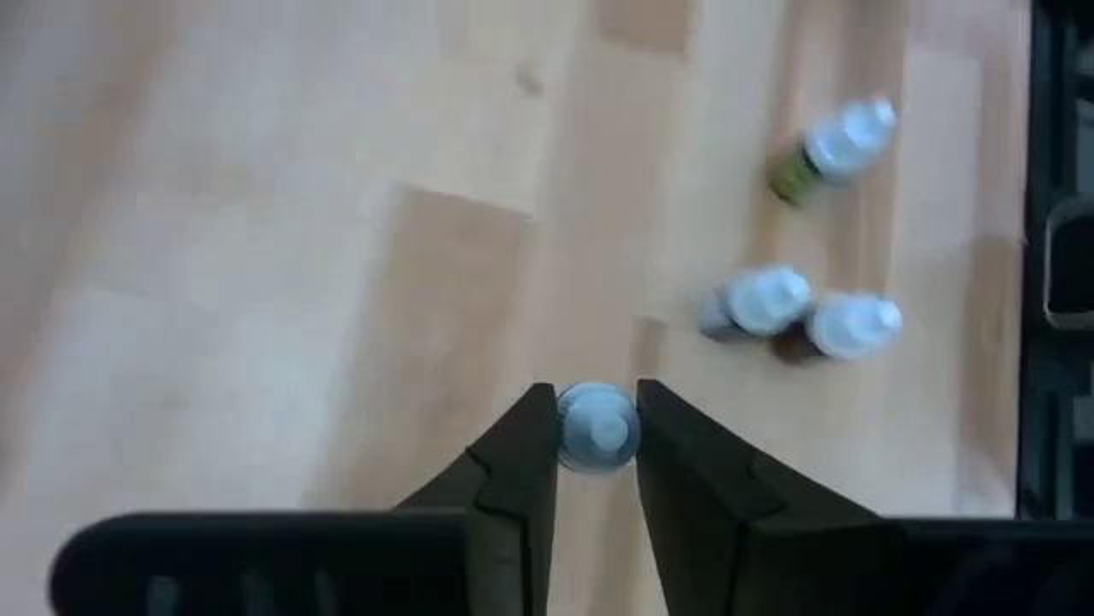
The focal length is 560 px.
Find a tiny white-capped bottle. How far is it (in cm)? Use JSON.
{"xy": [754, 307], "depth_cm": 15.6}
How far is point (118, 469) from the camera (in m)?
0.16
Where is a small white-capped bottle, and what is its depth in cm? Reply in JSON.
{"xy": [845, 144], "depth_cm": 16.7}
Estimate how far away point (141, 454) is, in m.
0.16
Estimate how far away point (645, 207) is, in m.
0.20
